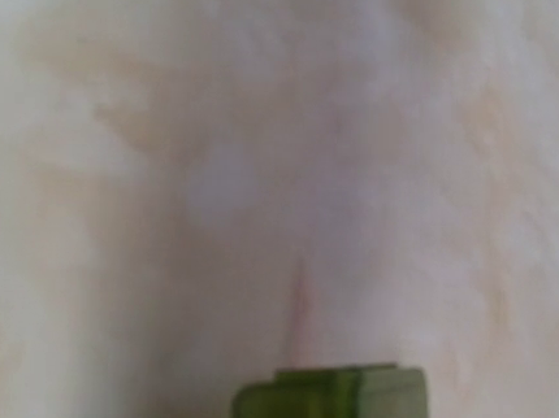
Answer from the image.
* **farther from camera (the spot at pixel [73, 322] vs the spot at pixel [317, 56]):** The spot at pixel [317, 56].
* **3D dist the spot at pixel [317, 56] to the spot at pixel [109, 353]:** 0.081 meters.
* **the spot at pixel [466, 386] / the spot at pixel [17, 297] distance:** 0.105 meters.
